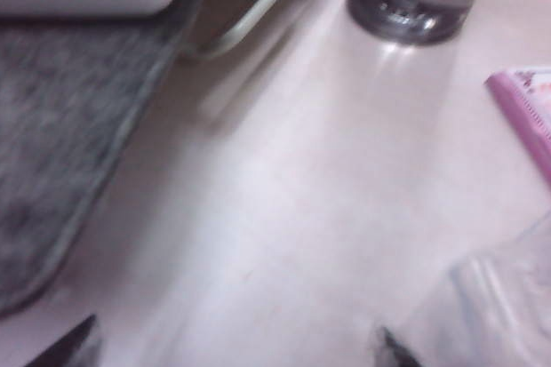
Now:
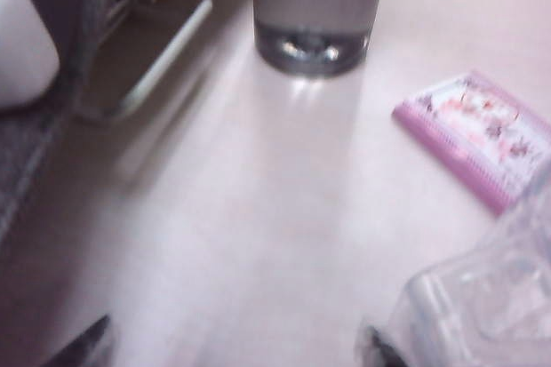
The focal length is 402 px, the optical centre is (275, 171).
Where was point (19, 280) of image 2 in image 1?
[104, 198]
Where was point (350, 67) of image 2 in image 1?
[444, 38]
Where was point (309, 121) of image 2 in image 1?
[398, 86]
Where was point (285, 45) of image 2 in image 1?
[380, 8]
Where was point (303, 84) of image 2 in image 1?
[393, 49]
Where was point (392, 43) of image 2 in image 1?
[490, 19]
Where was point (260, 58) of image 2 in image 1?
[351, 18]
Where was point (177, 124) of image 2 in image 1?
[262, 73]
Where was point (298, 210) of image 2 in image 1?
[381, 172]
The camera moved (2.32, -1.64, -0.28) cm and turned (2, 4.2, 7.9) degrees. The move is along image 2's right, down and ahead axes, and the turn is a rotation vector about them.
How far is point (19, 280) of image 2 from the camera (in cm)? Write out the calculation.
Match in image 1: (104, 198)
Lens distortion: small
With the camera's turn undone = (104, 198) rotated by (-2, -4.2, -7.9) degrees = (74, 240)
Shift in x = 74 - 19 = 55 px
Pixels from centre = 74 - 275 = -201 px
Depth = (focal length * move right - pixels from centre * move ahead) / shift = (402 * 2.32 - (-201) * (-0.28)) / 55 = (932.64 - 56.28) / 55 = 876.36 / 55 = 15.9 cm
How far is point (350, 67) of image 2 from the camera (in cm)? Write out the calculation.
Match in image 1: (444, 38)
Lens distortion: small
With the camera's turn undone = (444, 38) rotated by (-2, -4.2, -7.9) degrees = (391, 37)
Shift in x = 391 - 350 = 41 px
Pixels from centre = 391 - 275 = 116 px
Depth = (focal length * move right - pixels from centre * move ahead) / shift = (402 * 2.32 - 116 * (-0.28)) / 41 = (932.64 - (-32.48)) / 41 = 965.12 / 41 = 23.5 cm
